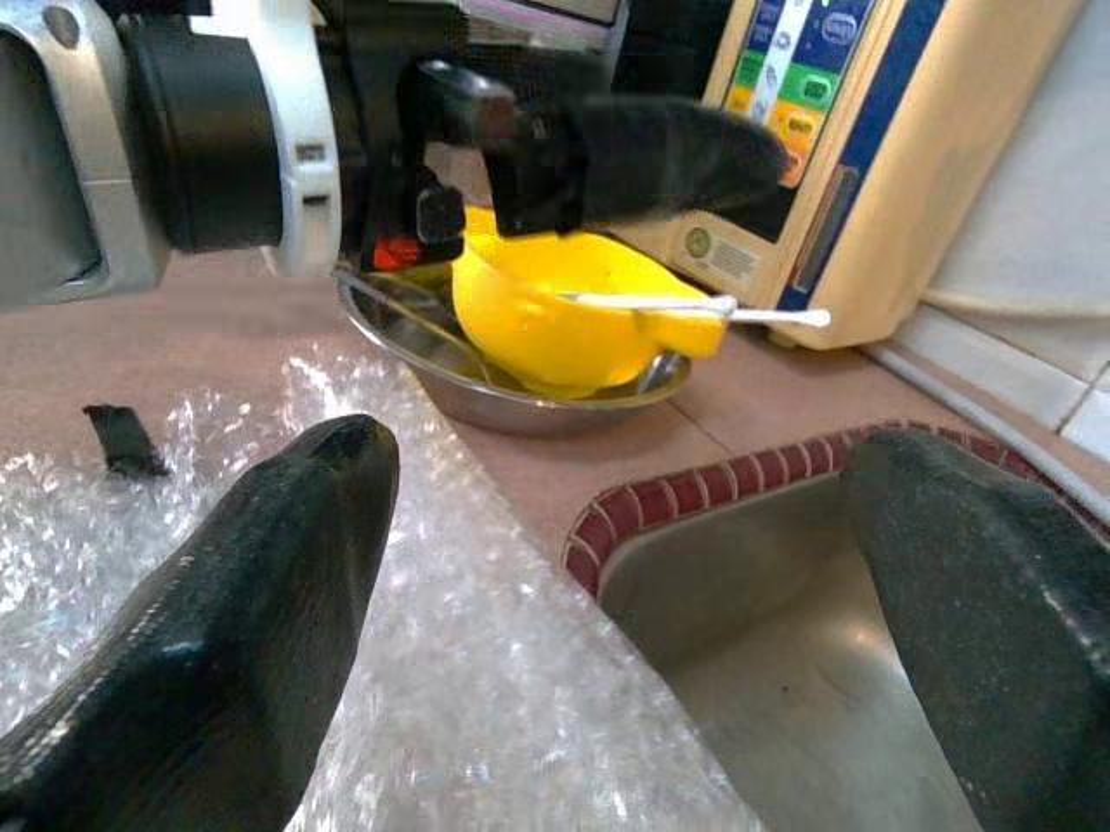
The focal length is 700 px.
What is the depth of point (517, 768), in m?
0.112
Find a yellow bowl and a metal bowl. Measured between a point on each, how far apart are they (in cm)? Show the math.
Yellow bowl: pixel (568, 351), depth ≈ 28.1 cm
Metal bowl: pixel (406, 316), depth ≈ 30.4 cm
Gap in the image plane ≈ 7.2 cm
Depth gap = 30.4 - 28.1 = 2.3 cm
Total distance = sqrt(gap in the image plane^2 + depth gap^2) = sqrt(7.2^2 + 2.3^2) = 7.6 cm
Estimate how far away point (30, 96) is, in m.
0.109
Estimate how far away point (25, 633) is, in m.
0.131
